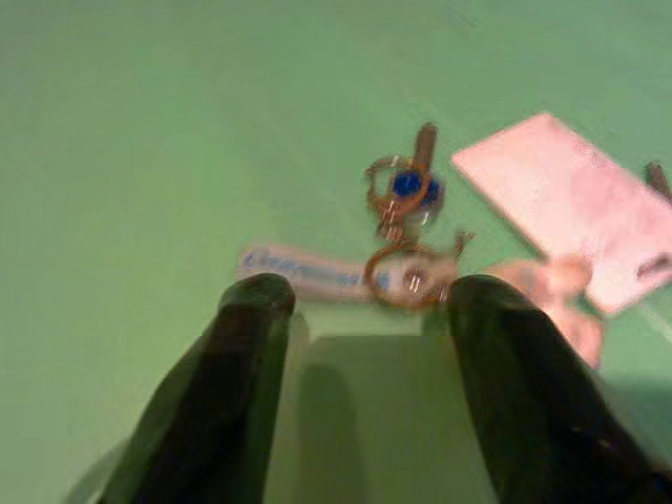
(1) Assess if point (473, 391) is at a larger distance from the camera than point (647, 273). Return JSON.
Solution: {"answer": false}
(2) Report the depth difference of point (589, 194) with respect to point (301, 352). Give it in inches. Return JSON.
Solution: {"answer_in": 1.1}
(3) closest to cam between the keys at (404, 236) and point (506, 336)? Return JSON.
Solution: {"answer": "point (506, 336)"}
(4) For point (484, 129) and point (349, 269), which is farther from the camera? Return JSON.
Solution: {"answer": "point (484, 129)"}
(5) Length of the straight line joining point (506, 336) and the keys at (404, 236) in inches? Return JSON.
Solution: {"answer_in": 3.2}
